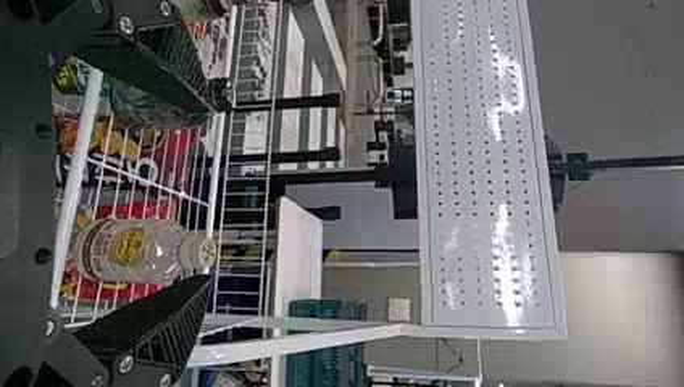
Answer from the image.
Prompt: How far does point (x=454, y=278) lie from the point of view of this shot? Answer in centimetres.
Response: 49.1 centimetres

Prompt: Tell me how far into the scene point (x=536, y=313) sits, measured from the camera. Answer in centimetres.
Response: 46.5 centimetres

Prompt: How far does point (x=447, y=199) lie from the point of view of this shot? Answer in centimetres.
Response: 51.8 centimetres

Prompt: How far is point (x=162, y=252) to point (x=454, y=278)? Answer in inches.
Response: 14.5 inches

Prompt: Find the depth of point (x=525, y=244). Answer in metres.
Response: 0.487 metres

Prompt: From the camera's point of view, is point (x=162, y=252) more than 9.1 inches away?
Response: yes

